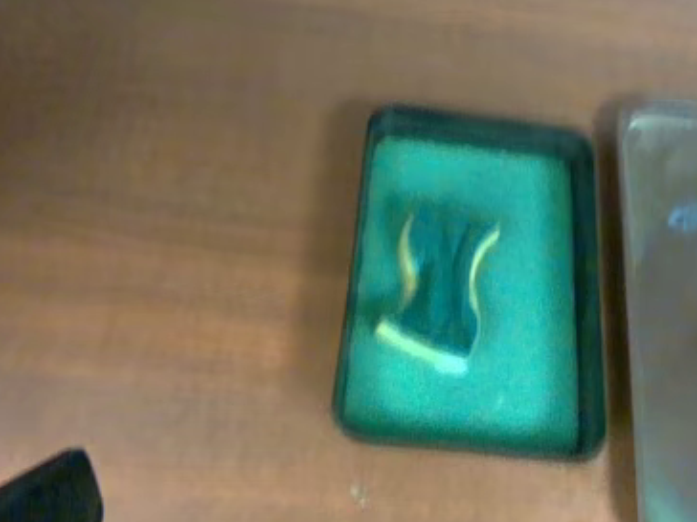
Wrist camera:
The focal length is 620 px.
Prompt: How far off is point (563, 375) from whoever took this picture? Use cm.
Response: about 44.9 centimeters

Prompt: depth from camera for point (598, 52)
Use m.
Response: about 0.585 meters

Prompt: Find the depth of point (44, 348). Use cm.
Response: about 45.6 centimeters

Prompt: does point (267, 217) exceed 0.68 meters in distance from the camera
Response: no

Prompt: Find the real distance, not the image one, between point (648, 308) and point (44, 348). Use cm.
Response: about 45.2 centimeters

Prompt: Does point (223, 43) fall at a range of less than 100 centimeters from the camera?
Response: yes

